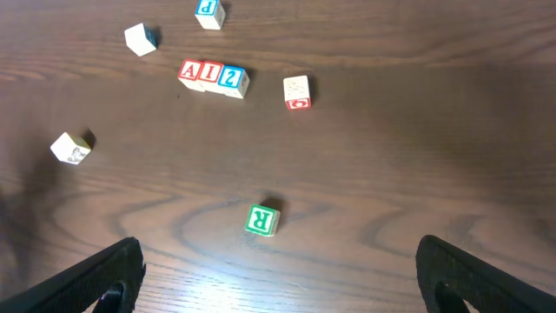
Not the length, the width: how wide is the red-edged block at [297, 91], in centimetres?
3.0
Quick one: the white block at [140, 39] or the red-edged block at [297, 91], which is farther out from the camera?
white block
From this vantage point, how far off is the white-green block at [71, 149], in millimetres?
388
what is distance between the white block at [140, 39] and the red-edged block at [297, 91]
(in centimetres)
25.4
